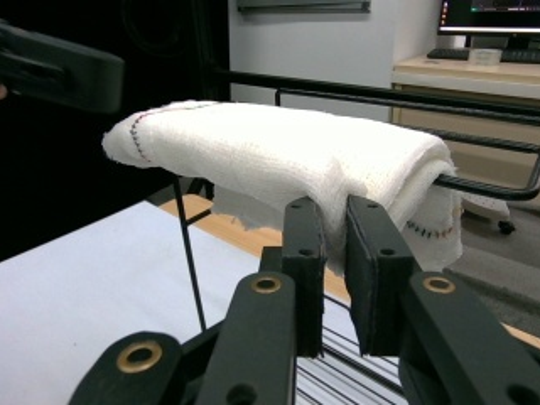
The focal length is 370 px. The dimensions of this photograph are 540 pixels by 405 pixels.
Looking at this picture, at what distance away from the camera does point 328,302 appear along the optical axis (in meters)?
0.444

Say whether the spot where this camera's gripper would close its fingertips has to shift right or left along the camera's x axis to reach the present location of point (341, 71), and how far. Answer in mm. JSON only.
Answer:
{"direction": "right", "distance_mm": 262}

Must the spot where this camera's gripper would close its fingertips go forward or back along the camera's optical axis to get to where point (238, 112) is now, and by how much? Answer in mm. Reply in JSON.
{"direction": "forward", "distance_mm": 33}

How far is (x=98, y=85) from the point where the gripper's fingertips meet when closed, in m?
0.116

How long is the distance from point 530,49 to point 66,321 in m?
1.747

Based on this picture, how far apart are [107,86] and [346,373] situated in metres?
0.326

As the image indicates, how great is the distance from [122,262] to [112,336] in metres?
0.144

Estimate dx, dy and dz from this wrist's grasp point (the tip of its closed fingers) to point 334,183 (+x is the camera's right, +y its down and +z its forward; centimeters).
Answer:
(0.0, -1.2, -1.3)

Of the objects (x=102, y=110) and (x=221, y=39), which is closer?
(x=102, y=110)

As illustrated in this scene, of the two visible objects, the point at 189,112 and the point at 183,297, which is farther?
the point at 183,297

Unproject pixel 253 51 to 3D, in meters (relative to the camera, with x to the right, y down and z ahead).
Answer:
(-0.069, -0.679, 1.654)

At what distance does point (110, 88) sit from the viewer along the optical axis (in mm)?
162

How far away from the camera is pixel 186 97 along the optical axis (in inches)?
65.59

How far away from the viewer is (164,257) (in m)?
0.551

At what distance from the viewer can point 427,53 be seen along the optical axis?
149.0 cm

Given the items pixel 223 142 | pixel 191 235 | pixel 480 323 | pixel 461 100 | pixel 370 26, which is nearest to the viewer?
pixel 480 323

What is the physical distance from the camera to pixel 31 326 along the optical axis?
0.447 meters

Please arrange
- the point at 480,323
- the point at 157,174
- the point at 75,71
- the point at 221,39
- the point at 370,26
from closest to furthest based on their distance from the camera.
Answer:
the point at 480,323, the point at 75,71, the point at 370,26, the point at 221,39, the point at 157,174

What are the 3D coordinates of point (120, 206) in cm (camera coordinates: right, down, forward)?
(-67.7, 1.9, 173.0)

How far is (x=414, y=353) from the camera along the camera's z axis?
0.219 feet

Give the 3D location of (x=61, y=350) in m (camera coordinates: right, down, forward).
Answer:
(-0.223, 0.159, 0.412)

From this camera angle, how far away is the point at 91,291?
0.497m

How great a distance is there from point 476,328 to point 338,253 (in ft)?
0.151

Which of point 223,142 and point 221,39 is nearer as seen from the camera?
point 223,142

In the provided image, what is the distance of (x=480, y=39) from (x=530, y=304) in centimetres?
111.3

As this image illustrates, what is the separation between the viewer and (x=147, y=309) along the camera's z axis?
17.99 inches

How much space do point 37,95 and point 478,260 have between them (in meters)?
1.602
